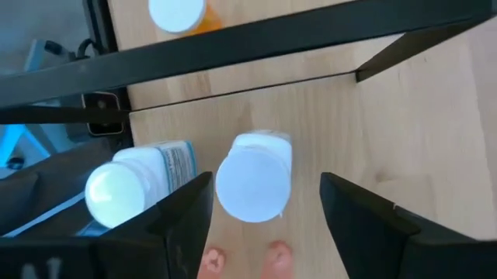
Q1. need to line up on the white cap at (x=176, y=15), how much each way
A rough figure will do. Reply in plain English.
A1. 3 inches to the left and 3 inches up to line up with the white cap at (x=176, y=15).

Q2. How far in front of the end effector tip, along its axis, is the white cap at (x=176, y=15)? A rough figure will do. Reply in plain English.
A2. Roughly 5 inches.

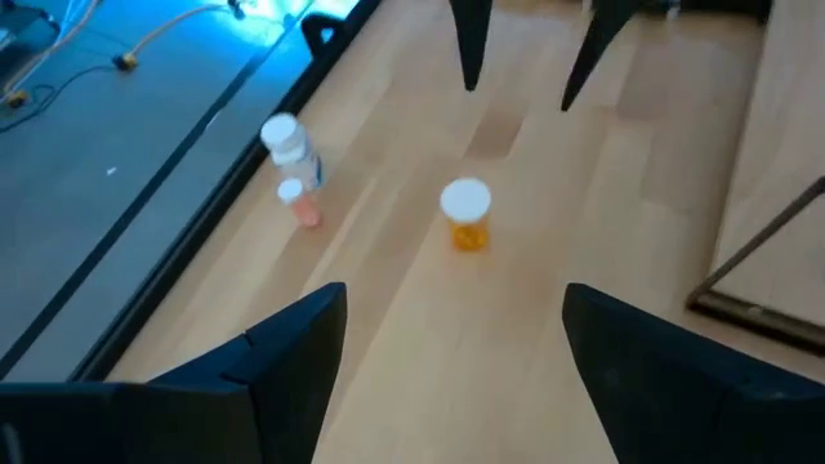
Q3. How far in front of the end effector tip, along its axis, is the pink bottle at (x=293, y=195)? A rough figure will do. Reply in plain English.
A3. Roughly 12 inches.

